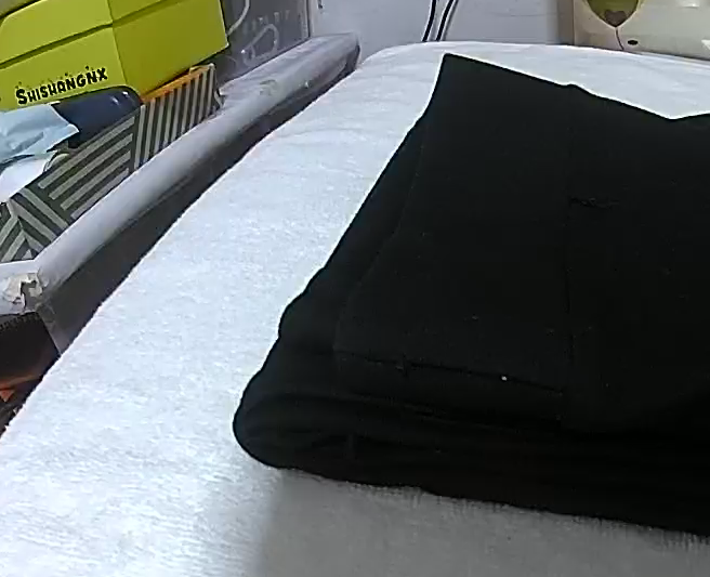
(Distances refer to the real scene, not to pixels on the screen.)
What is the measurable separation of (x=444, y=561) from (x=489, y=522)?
0.044 ft

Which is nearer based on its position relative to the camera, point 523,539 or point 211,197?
point 523,539

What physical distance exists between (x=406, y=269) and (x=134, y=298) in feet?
0.414

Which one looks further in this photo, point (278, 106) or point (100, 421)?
point (278, 106)

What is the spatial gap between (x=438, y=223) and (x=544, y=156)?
0.054 meters

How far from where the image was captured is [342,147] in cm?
32.8

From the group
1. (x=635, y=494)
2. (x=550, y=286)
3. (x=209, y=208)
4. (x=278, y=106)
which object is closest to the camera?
(x=635, y=494)

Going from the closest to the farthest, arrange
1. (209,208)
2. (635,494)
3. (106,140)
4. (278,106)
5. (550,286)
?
(635,494) → (550,286) → (209,208) → (106,140) → (278,106)

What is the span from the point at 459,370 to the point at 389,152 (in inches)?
8.05

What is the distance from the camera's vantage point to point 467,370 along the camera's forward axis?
0.128 metres

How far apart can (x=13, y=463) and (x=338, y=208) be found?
15.4cm

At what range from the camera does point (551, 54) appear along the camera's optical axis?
0.460 m

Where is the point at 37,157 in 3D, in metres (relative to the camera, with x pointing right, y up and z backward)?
(-0.185, 0.087, -0.355)

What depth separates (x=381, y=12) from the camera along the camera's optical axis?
0.669 m

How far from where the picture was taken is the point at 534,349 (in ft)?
0.422

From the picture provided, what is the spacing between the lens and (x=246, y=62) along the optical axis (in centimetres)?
58.3

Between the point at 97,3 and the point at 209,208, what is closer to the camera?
the point at 209,208

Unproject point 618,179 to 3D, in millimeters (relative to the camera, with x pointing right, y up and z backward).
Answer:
(79, 37, -195)

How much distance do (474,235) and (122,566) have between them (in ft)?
0.388

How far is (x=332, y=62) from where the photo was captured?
635 mm

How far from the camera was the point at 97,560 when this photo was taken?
14.3 centimetres

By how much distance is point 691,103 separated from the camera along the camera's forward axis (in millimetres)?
358

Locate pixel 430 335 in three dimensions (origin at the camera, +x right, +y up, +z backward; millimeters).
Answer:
(15, -10, -137)
